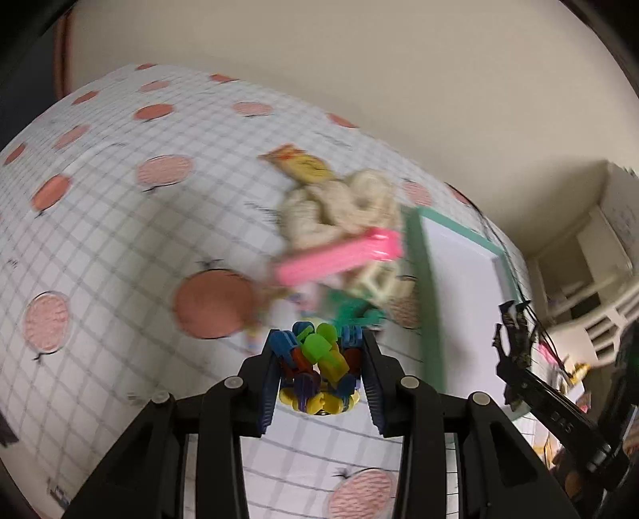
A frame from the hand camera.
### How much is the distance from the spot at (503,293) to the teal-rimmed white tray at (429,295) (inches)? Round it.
9 in

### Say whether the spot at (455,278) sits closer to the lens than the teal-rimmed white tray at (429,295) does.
no

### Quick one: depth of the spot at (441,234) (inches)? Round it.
13 in

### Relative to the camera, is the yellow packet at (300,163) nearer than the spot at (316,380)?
no

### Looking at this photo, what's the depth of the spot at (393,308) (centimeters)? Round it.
25 cm

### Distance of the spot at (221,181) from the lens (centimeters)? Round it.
25 cm

